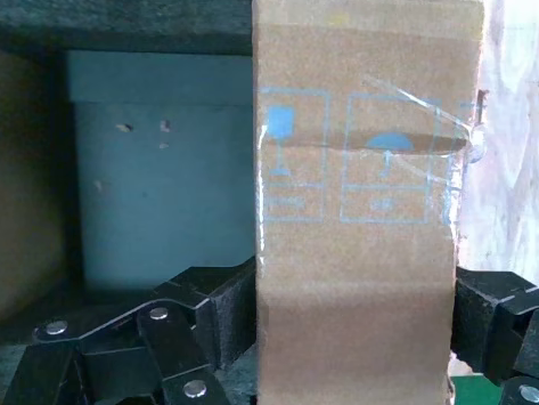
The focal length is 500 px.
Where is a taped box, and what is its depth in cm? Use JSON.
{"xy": [366, 40], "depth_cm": 11.3}
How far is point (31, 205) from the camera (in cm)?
40.8
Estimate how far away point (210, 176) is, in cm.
43.6
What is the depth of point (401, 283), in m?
0.13
